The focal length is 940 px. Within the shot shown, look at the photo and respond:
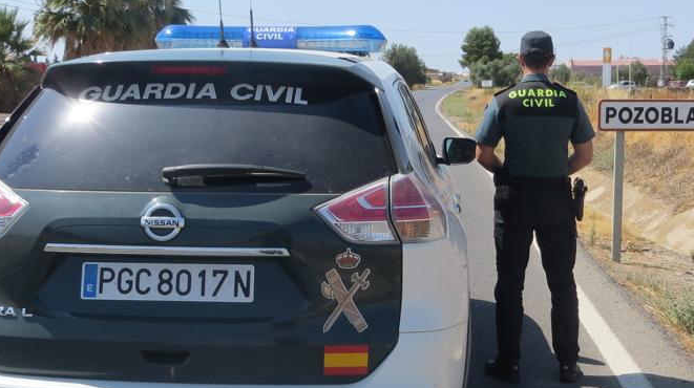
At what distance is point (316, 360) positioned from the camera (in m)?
2.98

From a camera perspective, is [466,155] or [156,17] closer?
[466,155]

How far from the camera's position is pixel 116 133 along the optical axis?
3224 mm

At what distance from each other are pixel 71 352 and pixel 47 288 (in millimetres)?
227

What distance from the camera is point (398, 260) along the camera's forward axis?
3.04m

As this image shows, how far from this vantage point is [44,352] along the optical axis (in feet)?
9.96

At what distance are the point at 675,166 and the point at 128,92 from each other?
14297 mm

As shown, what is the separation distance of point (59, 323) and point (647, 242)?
854 centimetres

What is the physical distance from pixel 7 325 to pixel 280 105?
1.15 m

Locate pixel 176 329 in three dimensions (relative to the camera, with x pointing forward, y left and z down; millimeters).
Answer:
(2986, 537, 430)

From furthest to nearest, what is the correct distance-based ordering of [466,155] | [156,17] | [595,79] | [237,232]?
[595,79]
[156,17]
[466,155]
[237,232]

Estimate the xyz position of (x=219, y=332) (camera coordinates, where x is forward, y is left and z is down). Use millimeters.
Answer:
(2977, 400, 438)

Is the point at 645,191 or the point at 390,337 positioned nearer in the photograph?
the point at 390,337

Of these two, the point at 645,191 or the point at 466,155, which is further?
the point at 645,191

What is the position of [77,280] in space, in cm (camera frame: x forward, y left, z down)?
(306, 87, 28)

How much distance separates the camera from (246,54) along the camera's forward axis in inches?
134

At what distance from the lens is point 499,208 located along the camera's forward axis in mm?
5125

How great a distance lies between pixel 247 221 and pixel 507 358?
260 centimetres

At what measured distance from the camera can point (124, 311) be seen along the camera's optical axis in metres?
3.01

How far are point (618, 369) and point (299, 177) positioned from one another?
3.08 metres

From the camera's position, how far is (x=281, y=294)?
3.00 metres

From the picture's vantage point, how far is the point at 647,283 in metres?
7.76

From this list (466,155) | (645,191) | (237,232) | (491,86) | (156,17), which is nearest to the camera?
(237,232)
